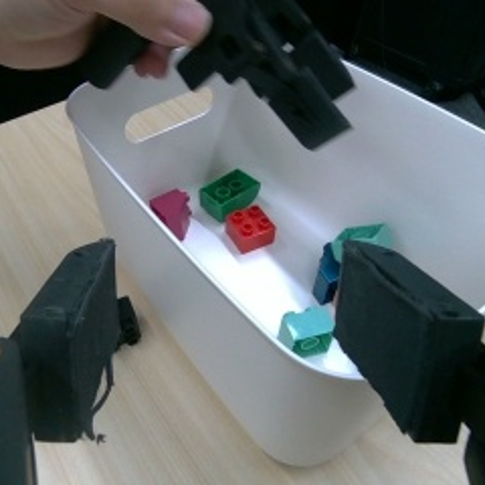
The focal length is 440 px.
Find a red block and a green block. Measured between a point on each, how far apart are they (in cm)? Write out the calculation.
Red block: at (251, 229), depth ≈ 36.5 cm
Green block: at (229, 192), depth ≈ 39.6 cm
Offset in the image plane ≈ 3.7 cm
Depth offset = 39.6 - 36.5 = 3.1 cm
Total distance = √(offset in the image plane² + depth offset²) = √(3.7² + 3.1²) = 4.8 cm
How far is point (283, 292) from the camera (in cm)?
34.9
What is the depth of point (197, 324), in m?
0.236
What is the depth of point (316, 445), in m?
0.215
